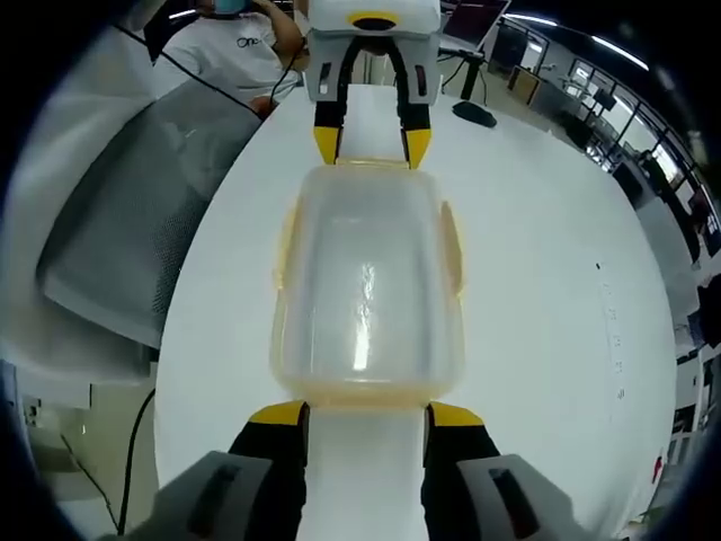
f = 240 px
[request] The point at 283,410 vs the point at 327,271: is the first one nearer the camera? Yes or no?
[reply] Yes
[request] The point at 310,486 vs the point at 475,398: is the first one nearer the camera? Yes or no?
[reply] Yes
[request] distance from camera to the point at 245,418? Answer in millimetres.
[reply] Maybe 164 mm.
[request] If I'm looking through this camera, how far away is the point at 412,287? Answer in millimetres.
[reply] Somewhere near 194 mm.
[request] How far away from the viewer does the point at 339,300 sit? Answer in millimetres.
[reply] I'd say 191 mm.
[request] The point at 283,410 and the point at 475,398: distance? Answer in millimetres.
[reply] Just about 166 mm.
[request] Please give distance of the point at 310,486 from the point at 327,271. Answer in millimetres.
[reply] Best guess: 189 mm.
